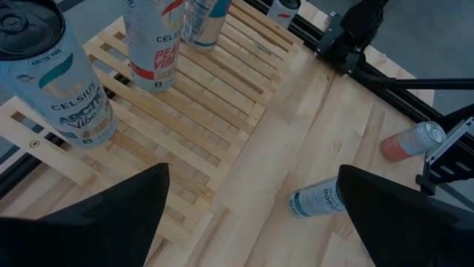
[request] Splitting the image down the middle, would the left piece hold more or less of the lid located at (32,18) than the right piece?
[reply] more
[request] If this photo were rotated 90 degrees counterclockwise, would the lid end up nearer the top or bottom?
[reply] bottom
